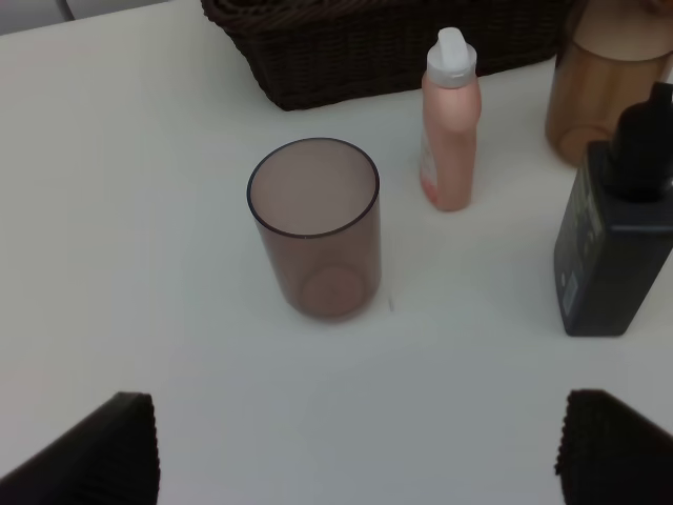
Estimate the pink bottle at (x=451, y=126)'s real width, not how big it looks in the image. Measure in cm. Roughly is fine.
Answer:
roughly 3 centimetres
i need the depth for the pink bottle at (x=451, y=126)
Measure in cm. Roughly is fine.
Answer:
roughly 38 centimetres
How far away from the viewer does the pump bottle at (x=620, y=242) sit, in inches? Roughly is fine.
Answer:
roughly 12 inches
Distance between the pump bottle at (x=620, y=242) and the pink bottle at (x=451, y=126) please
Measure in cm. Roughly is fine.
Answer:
roughly 12 centimetres
